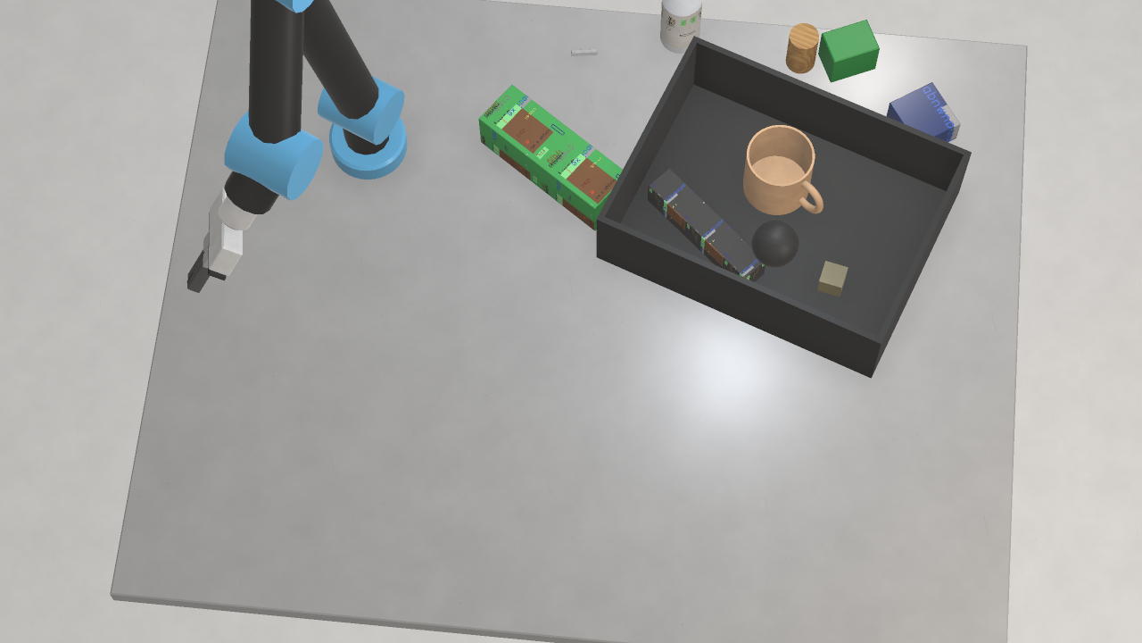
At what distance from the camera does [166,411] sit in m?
3.174

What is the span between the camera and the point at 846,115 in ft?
10.582

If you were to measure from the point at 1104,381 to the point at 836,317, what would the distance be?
84.0cm

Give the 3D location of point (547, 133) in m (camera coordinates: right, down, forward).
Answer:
(-0.032, -0.251, 3.245)

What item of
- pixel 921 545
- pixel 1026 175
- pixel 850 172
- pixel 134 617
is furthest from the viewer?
pixel 1026 175

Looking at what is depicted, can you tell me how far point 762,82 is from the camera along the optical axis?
3253mm

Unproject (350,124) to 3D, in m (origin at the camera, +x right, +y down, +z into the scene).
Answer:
(-0.289, -0.258, 3.181)

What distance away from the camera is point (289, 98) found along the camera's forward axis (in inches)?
109.01

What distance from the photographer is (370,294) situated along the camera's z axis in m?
3.235

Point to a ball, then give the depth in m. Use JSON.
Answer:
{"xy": [775, 243], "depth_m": 3.143}

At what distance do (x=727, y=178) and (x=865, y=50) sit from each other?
0.257m

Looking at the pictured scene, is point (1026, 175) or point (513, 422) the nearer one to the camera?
point (513, 422)

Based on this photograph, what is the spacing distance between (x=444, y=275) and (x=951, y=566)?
2.519ft

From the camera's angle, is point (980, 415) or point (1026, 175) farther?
point (1026, 175)

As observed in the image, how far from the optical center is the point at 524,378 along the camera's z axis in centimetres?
318.7

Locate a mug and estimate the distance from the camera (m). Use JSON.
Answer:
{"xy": [780, 171], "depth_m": 3.291}

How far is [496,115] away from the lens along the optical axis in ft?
10.682

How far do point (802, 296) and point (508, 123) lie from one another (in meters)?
0.455

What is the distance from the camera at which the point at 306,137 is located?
279.8cm
